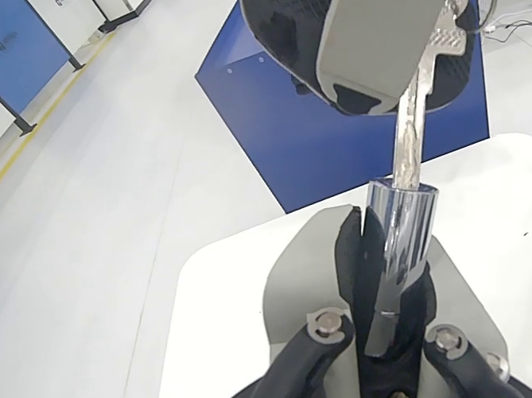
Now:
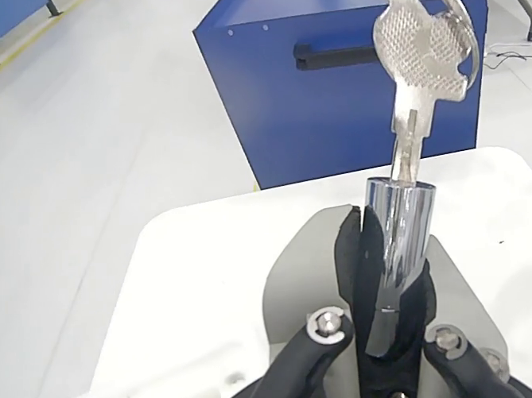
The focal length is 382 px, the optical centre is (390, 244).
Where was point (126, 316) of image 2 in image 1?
[177, 355]
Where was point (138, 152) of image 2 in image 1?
[174, 187]
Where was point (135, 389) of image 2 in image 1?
out of view
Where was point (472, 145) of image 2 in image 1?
[485, 136]
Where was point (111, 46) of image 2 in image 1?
[134, 89]
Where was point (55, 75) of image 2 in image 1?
[88, 125]
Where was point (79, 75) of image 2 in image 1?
[109, 122]
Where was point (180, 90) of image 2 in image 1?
[202, 121]
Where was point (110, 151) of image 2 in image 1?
[149, 190]
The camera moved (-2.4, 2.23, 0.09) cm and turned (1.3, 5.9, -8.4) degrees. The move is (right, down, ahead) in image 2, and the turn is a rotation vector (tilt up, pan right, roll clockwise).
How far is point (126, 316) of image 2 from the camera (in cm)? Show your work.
Same point in image 1: (177, 355)
Lens distortion: too large to triangulate
Depth by eye ≈ 46.2 cm
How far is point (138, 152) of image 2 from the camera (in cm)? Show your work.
Same point in image 1: (174, 187)
Lens distortion: too large to triangulate
Depth by eye ≈ 185.2 cm
